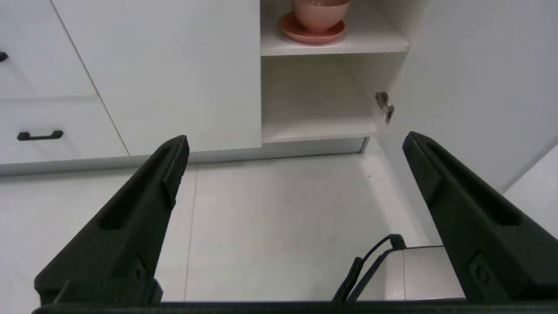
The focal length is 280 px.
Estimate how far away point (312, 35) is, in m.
0.674
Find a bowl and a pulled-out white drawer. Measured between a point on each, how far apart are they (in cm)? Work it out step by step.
Bowl: pixel (318, 13), depth ≈ 64.9 cm
Pulled-out white drawer: pixel (58, 129), depth ≈ 71.0 cm
Difference across the image ≈ 70.6 cm
Depth difference = 71.0 − 64.9 = 6.1 cm
Total distance = √(difference across the image² + depth difference²) = √(70.6² + 6.1²) = 70.9 cm
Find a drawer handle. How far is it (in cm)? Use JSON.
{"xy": [23, 136], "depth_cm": 69.7}
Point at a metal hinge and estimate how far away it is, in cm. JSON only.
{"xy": [382, 98], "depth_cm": 82.1}
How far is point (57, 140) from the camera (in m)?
0.734
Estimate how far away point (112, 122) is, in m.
0.711
